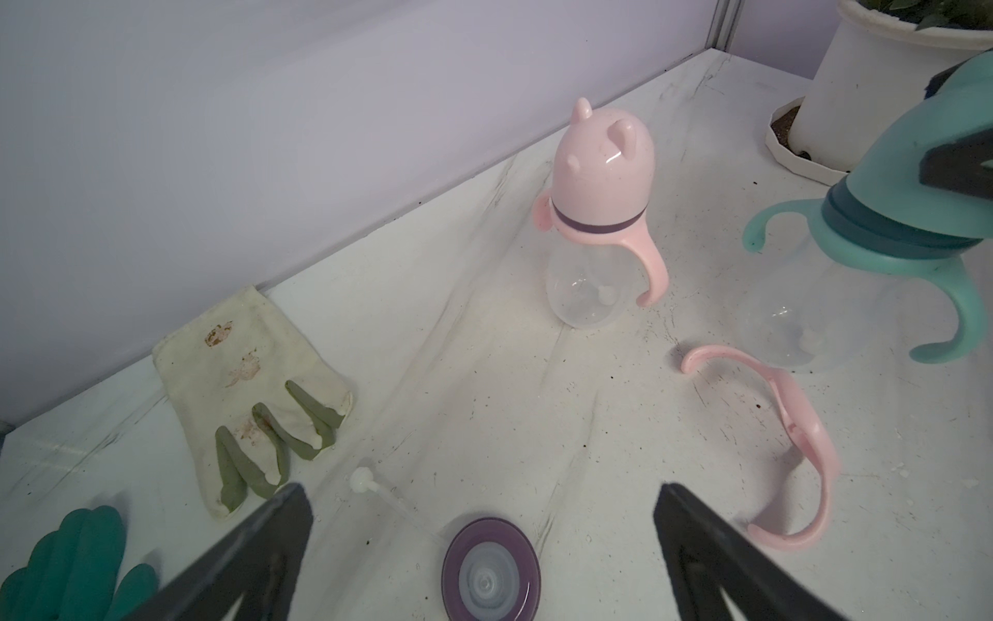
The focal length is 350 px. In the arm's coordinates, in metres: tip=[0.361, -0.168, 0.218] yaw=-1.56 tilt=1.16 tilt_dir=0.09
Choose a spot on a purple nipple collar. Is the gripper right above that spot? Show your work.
Purple nipple collar: at (490, 570)
Where the gripper would land: (533, 565)
Offset right in the picture ≈ -0.028 m
Offset up in the picture ≈ -0.003 m
Picture right, in the arm's axes = (cos(yaw), sin(yaw)) = (cos(-1.56), sin(-1.56)) = (0.011, -1.000)
Picture up, in the arm's axes = (-sin(yaw), cos(yaw)) = (1.000, 0.011)
Move = offset right × picture right + offset up × picture up = -0.028 × (0.011, -1.000) + (-0.003) × (1.000, 0.011) = (-0.003, 0.028) m
Goal = tip + move = (0.361, -0.168) + (-0.003, 0.028) = (0.358, -0.140) m
Length of the move = √((-0.003)² + 0.028²) = 0.028 m
Lined up (within 0.02 m)? 0.028 ≥ 0.02, so no
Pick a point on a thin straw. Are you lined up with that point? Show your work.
Thin straw: at (370, 484)
Where the gripper would land: (533, 565)
Offset right in the picture ≈ -0.129 m
Offset up in the picture ≈ 0.053 m
Picture right, in the arm's axes = (cos(yaw), sin(yaw)) = (cos(-1.56), sin(-1.56)) = (0.011, -1.000)
Picture up, in the arm's axes = (-sin(yaw), cos(yaw)) = (1.000, 0.011)
Move = offset right × picture right + offset up × picture up = -0.129 × (0.011, -1.000) + 0.053 × (1.000, 0.011) = (0.052, 0.130) m
Goal = tip + move = (0.361, -0.168) + (0.052, 0.130) = (0.413, -0.038) m
Length of the move = √(0.052² + 0.130²) = 0.140 m
Lined up (within 0.02 m)? 0.140 ≥ 0.02, so no
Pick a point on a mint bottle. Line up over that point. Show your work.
Mint bottle: at (886, 225)
Where the gripper would land: (533, 565)
Offset right in the picture ≈ 0.207 m
Offset up in the picture ≈ 0.128 m
Picture right, in the arm's axes = (cos(yaw), sin(yaw)) = (cos(-1.56), sin(-1.56)) = (0.011, -1.000)
Picture up, in the arm's axes = (-sin(yaw), cos(yaw)) = (1.000, 0.011)
Move = offset right × picture right + offset up × picture up = 0.207 × (0.011, -1.000) + 0.128 × (1.000, 0.011) = (0.130, -0.206) m
Goal = tip + move = (0.361, -0.168) + (0.130, -0.206) = (0.491, -0.374) m
Length of the move = √(0.130² + (-0.206)²) = 0.244 m
Lined up to begin with (within 0.02 m)? 0.244 ≥ 0.02, so no
